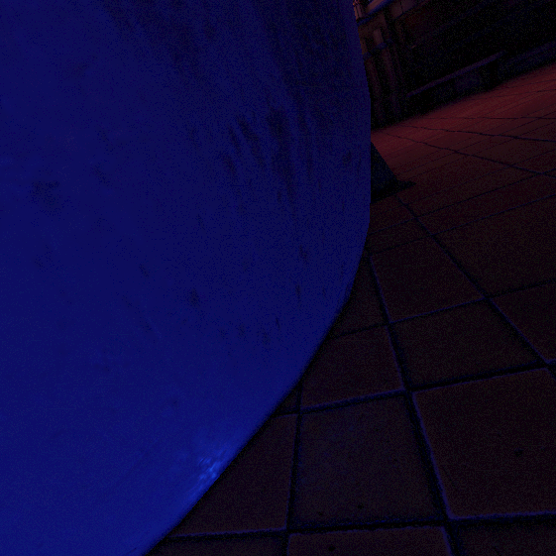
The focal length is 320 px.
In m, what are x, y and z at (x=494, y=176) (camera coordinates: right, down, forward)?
(1.81, -0.85, 2.72)

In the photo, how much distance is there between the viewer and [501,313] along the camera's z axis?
135cm

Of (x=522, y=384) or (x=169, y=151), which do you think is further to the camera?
(x=522, y=384)

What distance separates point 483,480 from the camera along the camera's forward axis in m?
0.86

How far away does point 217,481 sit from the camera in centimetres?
119

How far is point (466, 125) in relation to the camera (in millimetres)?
5080

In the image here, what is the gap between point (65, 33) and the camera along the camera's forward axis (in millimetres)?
560

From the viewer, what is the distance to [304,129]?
3.56 ft

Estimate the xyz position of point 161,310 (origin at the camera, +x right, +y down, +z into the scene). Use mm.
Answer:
(-289, 81, 772)

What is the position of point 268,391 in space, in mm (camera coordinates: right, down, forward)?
(-41, 447, 1238)

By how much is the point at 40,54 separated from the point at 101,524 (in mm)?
1076

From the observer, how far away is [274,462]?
1163mm

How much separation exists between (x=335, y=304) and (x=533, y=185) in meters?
1.79

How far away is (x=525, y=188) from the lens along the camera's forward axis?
2276 millimetres

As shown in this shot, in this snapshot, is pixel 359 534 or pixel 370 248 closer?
pixel 359 534

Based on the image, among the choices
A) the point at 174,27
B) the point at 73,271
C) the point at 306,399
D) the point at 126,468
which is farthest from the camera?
the point at 306,399

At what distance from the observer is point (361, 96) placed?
168 centimetres

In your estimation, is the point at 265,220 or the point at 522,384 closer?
the point at 265,220

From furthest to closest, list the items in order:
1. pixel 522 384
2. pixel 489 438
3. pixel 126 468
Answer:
pixel 522 384, pixel 489 438, pixel 126 468

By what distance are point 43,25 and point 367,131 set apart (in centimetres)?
173

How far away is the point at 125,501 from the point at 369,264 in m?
1.90

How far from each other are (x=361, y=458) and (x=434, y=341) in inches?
23.6

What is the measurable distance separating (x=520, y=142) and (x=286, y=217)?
11.2 feet
